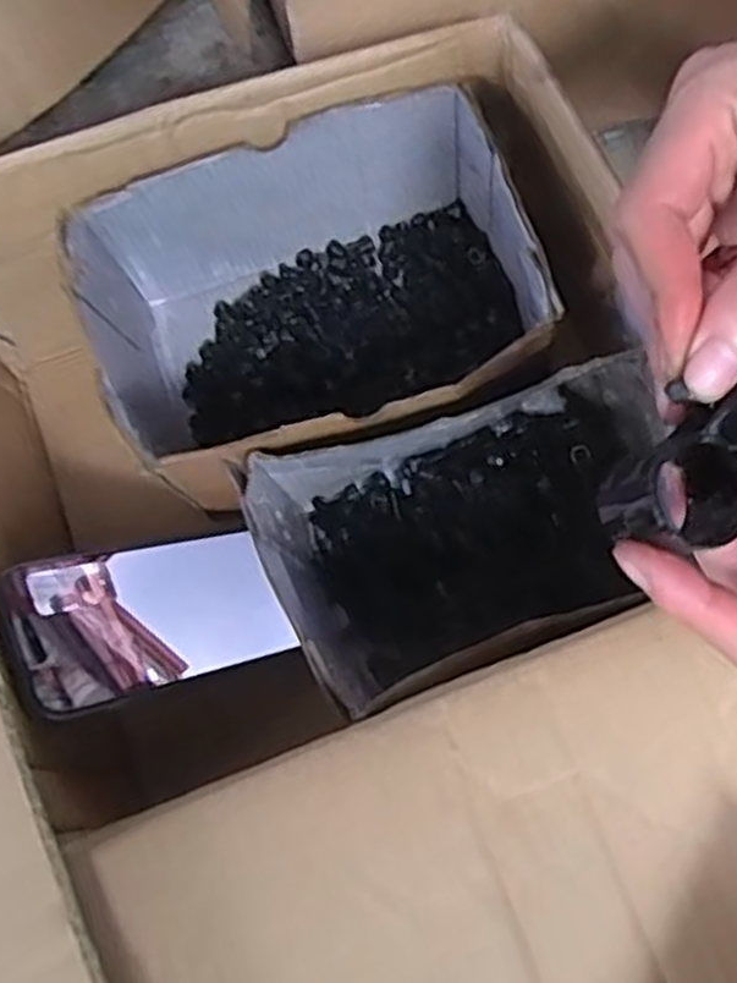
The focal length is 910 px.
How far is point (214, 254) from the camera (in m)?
0.41
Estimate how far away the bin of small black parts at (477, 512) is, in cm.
43.3
